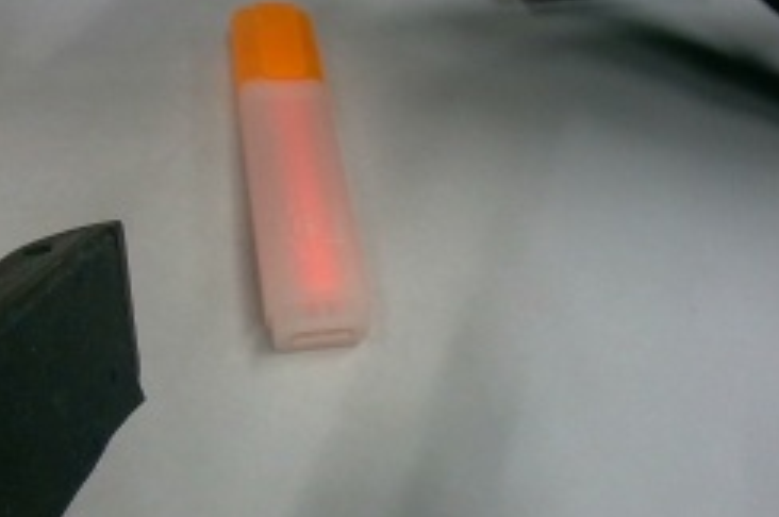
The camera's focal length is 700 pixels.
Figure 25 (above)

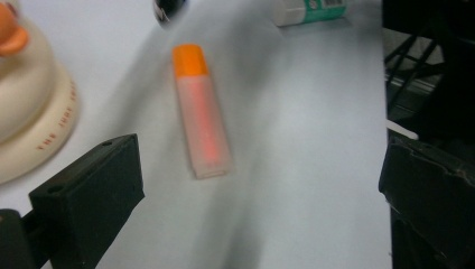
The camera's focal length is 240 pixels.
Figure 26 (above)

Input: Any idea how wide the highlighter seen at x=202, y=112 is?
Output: For the highlighter seen at x=202, y=112, the width is 2.8 cm.
